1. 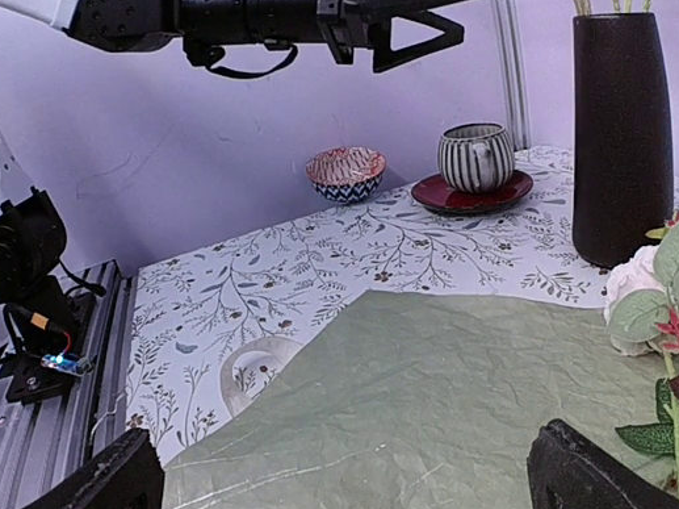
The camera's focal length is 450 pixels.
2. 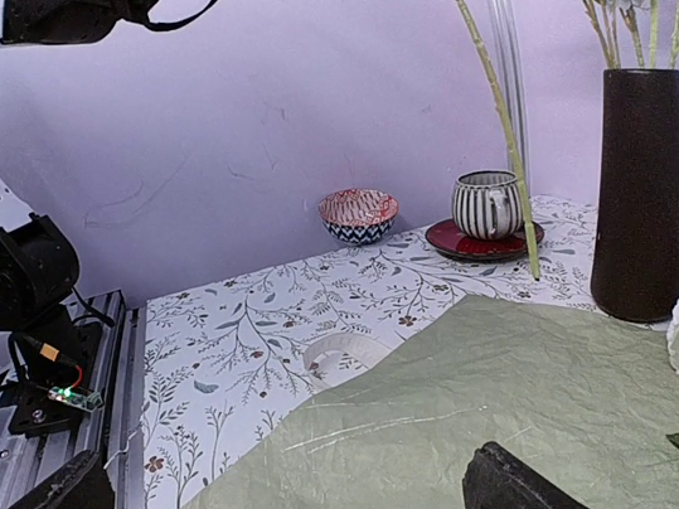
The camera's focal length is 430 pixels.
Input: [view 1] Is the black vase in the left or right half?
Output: right
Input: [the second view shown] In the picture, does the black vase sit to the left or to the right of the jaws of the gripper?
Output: right
